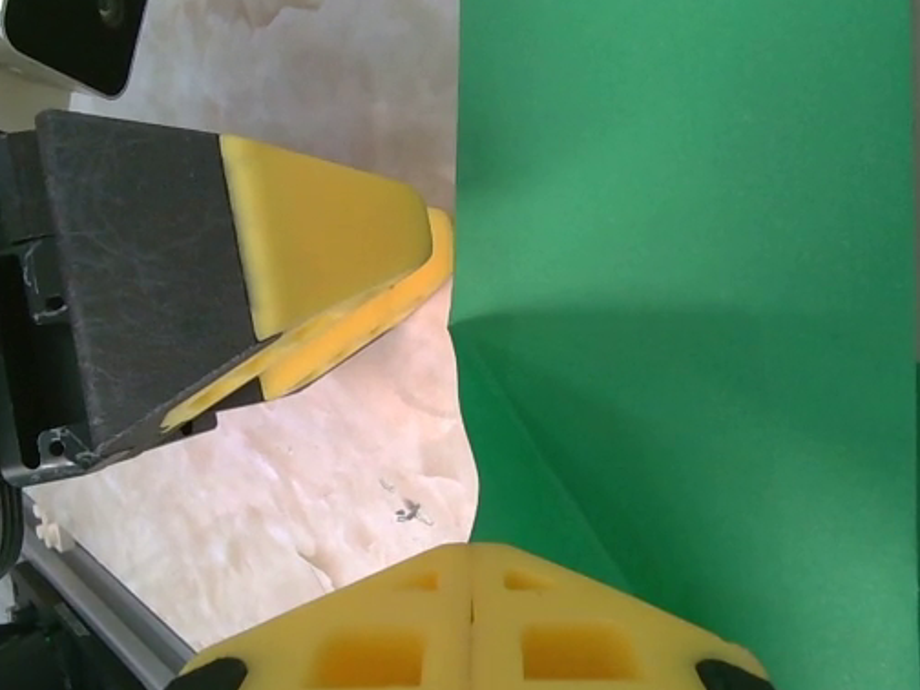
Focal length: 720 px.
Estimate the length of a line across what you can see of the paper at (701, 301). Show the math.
Real span: about 10.0 cm
Opposite edges: (453, 304), (913, 299)
Span in the image = sqrt((913 - 453)^2 + (304 - 299)^2) = 460 px
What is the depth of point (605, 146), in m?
0.150
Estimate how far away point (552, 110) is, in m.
0.158
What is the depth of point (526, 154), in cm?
16.3
